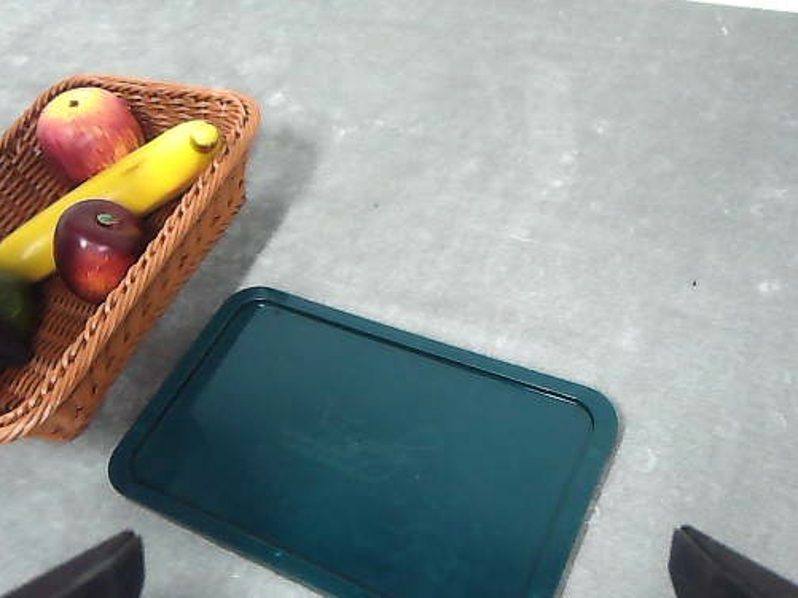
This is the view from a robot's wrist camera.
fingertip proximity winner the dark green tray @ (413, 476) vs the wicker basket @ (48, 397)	the dark green tray
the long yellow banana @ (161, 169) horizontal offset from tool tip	left by 163 millimetres
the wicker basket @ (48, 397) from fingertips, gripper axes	left by 195 millimetres, then down by 79 millimetres, then forward by 258 millimetres
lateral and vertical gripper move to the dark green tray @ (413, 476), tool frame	right by 4 millimetres, then down by 122 millimetres
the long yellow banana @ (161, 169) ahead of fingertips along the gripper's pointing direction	395 millimetres
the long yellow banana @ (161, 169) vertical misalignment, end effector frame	up by 28 millimetres
